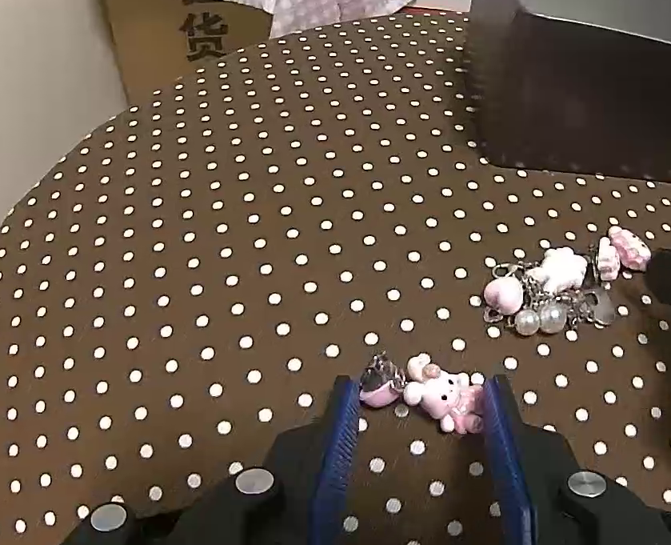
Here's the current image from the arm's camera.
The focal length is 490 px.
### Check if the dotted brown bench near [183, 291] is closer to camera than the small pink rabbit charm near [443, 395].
no

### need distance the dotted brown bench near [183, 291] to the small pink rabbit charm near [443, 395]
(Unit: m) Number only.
0.087

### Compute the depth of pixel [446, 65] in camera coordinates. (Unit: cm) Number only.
24.2

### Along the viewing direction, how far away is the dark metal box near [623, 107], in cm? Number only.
15.8

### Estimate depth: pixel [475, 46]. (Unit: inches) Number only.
8.2

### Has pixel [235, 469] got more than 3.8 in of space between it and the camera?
yes

